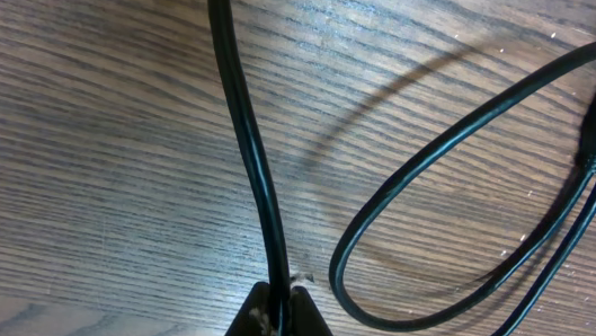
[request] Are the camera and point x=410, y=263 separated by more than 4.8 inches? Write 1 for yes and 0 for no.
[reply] 1
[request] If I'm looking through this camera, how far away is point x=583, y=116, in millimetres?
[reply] 151 millimetres
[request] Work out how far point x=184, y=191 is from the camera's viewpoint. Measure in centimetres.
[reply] 14.0 centimetres
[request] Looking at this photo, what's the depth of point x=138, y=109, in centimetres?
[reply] 12.7 centimetres
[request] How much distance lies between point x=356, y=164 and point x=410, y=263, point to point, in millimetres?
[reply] 57 millimetres
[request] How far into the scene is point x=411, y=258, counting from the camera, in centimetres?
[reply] 16.6 centimetres
